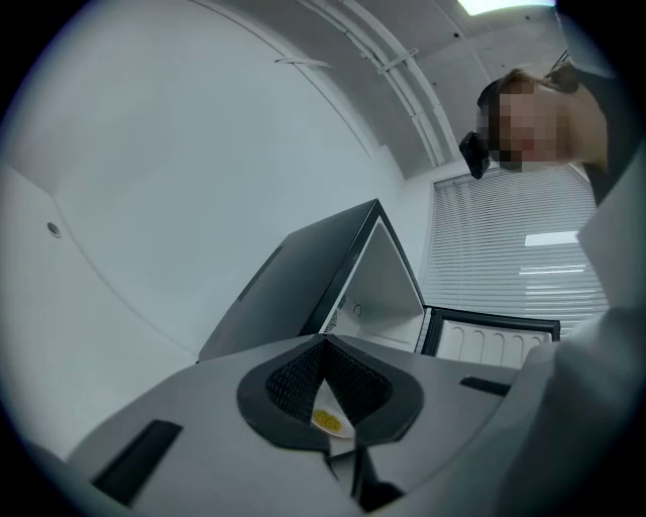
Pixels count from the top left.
1. What distance separates the surface at <440, 315> from the camera? Tell me briefly.
That's 14.7 inches.
2. What distance separates the surface at <244, 262> from the camera? Tell me briefly.
That's 16.9 inches.
3. What distance separates the surface at <401, 191> from the camera? Tell me briefly.
That's 47.8 inches.
4. What distance separates the surface at <325, 242> from the camera? Tell me briefly.
That's 10.2 inches.
5. What distance separates the surface at <227, 362> from the camera? Tell me briefly.
That's 2.4 inches.
6. What distance separates the surface at <308, 230> from the camera? Tell me briefly.
That's 15.1 inches.
